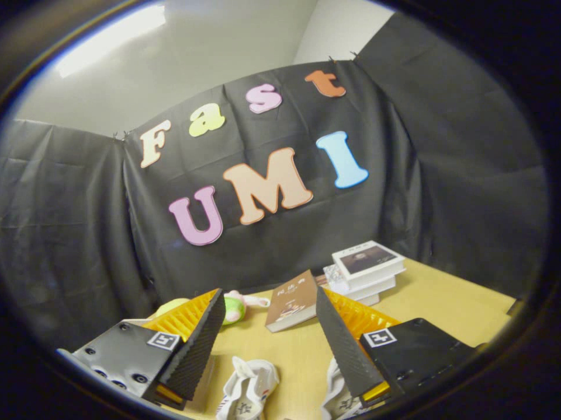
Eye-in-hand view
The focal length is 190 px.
Can you tell how far the spot at pixel (363,165) is from the camera? -> 34.5 inches
Can you tell how far the spot at pixel (162,303) is from the camera? -> 34.9 inches
Can you tell how far the spot at pixel (156,104) is from the camera? -> 41.5 inches
Can you tell how far the spot at pixel (402,214) is from the camera? -> 32.7 inches
